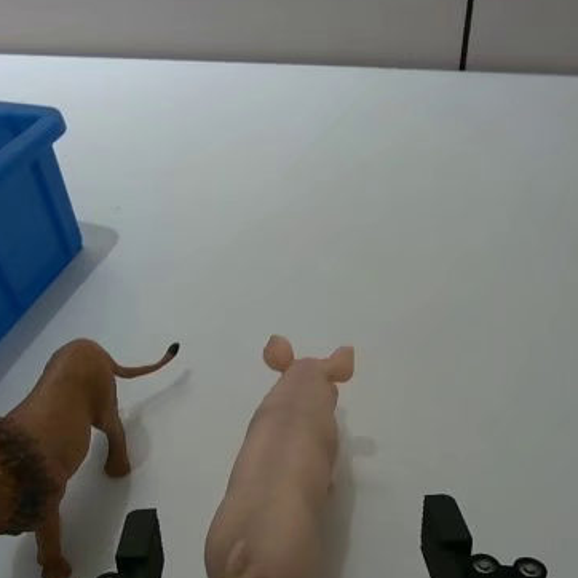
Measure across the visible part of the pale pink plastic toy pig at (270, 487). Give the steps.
Real size: about 2.9 cm
Opposite edges: (229, 480), (327, 497)
Apparent size = sqrt((327 - 229)^2 + (497 - 480)^2) = 99 px
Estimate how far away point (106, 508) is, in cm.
22.6
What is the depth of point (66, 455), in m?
0.19
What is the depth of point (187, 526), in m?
0.22
